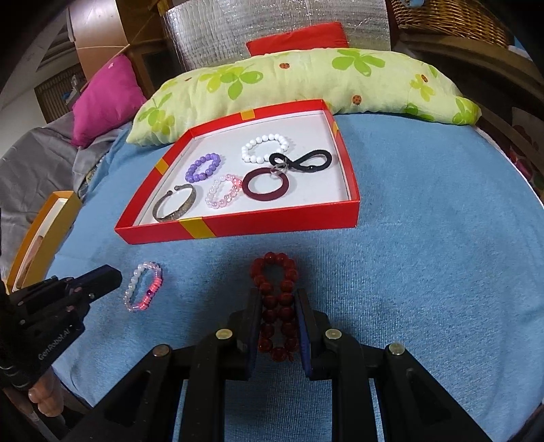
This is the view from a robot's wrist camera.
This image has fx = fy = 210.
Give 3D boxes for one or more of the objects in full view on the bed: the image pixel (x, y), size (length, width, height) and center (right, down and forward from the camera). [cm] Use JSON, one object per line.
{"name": "red box tray", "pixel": [344, 214], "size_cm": [28.3, 27.5, 2.8], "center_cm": [-4.8, -9.2, 27.0]}

